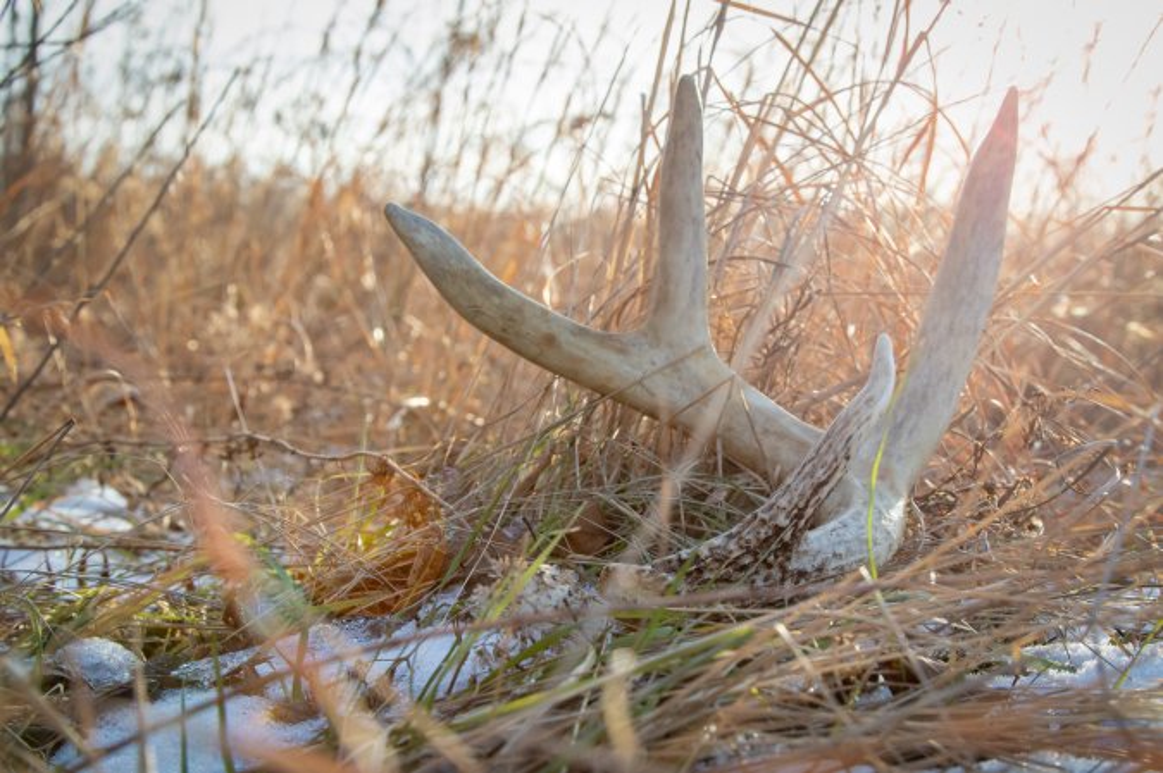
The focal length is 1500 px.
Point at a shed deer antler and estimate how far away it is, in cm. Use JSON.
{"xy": [736, 407], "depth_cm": 75.8}
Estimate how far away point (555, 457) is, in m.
0.81
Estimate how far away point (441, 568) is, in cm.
73.4
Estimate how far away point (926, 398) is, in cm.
73.9
